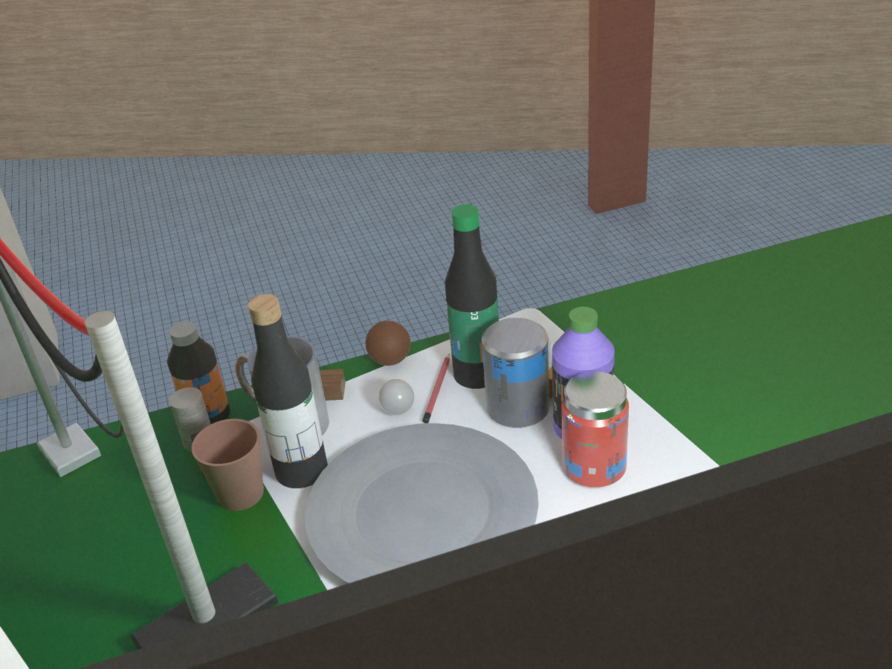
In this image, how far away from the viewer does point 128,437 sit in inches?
32.49

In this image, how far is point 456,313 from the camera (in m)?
1.173

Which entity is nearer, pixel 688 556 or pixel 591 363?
pixel 688 556

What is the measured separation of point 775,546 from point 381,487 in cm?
58.4

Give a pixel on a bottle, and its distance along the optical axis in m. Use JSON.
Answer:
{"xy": [285, 399], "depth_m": 1.046}

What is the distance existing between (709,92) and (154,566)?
2.897 m

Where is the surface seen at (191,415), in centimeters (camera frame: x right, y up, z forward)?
(-28.9, -9.2, 115.3)

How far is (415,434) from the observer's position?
115.9cm

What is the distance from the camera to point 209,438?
3.613 ft

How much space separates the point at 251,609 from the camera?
38.50 inches

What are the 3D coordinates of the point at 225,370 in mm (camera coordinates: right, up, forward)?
(-604, -99, 2788)

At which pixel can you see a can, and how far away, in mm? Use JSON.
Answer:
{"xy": [516, 372], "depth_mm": 1116}

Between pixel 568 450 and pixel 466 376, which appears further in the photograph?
pixel 466 376

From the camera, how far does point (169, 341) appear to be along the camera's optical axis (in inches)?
114.81

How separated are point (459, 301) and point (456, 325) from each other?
3.8 centimetres

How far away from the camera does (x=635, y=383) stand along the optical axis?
3.997 feet

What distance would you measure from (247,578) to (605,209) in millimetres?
2472

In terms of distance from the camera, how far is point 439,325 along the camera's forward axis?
2876 mm

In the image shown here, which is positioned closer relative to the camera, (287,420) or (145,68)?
(287,420)
